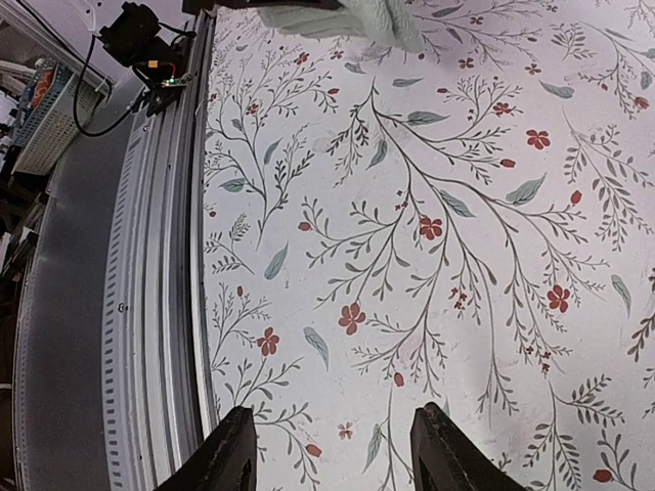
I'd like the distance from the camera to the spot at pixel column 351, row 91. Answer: The depth is 0.283m.
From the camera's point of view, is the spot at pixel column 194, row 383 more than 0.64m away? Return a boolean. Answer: False
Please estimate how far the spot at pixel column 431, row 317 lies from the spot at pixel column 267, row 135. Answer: About 0.220m.
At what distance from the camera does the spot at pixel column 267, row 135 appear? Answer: The spot at pixel column 267, row 135 sits about 0.311m away.
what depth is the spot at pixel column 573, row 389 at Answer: About 0.138m from the camera.
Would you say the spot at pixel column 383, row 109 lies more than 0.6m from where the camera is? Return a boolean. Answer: False
